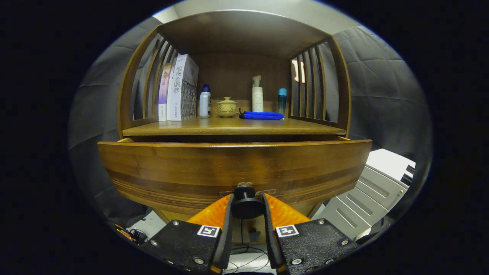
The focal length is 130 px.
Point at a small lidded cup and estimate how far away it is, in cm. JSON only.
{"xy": [226, 107], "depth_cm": 39.9}
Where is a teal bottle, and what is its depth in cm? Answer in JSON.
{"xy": [282, 100], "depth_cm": 44.6}
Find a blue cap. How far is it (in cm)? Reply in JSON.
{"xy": [206, 88], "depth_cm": 36.9}
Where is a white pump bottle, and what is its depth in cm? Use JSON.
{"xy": [256, 95], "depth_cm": 43.7}
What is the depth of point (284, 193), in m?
0.159
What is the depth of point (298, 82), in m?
0.435
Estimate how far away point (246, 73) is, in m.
0.474
